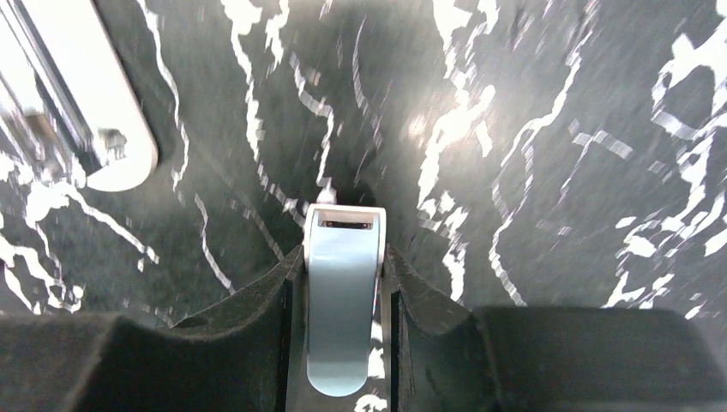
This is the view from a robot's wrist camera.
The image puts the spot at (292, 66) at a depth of 12.5 cm.
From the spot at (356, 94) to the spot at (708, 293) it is 18.8 cm.
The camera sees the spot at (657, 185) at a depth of 14.7 cm.
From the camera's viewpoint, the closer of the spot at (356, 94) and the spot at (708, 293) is the spot at (356, 94).
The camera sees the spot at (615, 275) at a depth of 16.7 cm.
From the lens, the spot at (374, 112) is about 13.3 cm away.
